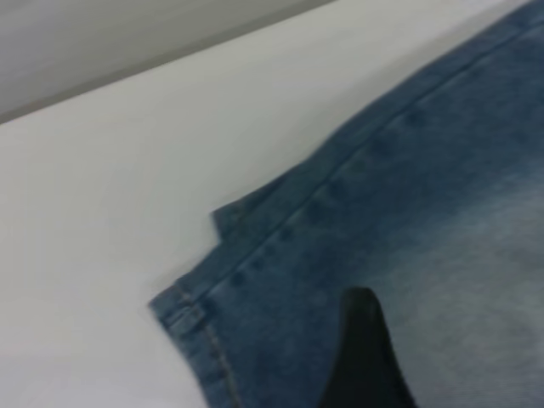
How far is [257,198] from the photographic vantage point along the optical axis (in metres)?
0.30

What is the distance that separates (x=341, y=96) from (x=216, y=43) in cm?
9.2

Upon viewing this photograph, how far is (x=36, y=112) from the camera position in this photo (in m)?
0.34

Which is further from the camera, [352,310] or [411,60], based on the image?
[411,60]

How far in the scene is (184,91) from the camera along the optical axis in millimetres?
322

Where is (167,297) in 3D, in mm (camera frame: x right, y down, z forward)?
(-62, 50, 296)

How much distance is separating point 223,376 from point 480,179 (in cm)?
17.1

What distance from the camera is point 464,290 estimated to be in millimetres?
259

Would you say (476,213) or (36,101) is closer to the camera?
(476,213)

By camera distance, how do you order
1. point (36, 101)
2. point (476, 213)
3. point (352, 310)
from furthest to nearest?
1. point (36, 101)
2. point (476, 213)
3. point (352, 310)

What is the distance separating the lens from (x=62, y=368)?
30.2 cm

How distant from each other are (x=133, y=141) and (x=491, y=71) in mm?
208

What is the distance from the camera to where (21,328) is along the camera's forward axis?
0.31 metres

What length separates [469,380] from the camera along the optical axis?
25.2 centimetres

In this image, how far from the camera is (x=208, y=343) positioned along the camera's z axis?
286 millimetres

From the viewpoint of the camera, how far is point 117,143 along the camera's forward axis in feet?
1.06

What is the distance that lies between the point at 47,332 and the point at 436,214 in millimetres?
231

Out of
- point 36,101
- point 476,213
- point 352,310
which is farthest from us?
point 36,101

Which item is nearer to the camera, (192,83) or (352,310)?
(352,310)

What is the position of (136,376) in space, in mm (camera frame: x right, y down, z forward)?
(-79, 93, 293)

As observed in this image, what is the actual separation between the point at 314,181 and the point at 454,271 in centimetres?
8.7

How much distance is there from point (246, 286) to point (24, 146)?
6.82 inches

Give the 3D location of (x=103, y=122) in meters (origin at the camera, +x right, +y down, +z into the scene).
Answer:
(-0.109, -0.055, 0.328)
